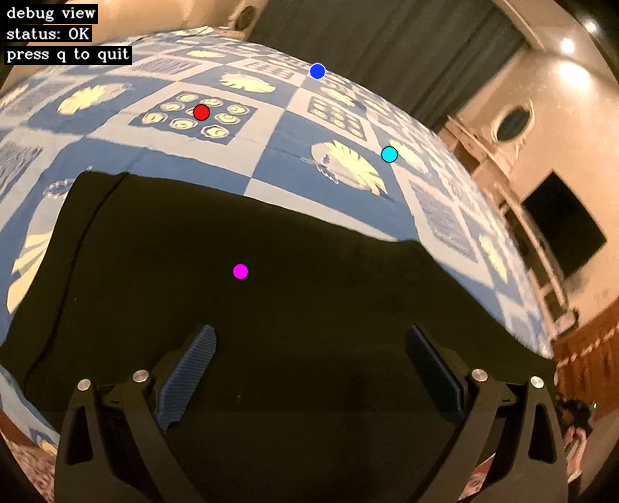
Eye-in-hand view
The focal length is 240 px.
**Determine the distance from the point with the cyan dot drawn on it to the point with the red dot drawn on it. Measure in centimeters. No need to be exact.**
39 centimetres.

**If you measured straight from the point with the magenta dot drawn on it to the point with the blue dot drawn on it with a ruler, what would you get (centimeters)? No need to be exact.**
125 centimetres.

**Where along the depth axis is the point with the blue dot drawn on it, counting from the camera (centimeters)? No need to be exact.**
93 centimetres.

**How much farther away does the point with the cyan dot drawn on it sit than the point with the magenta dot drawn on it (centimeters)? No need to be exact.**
33 centimetres.

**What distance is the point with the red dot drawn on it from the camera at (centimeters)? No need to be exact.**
26 centimetres.

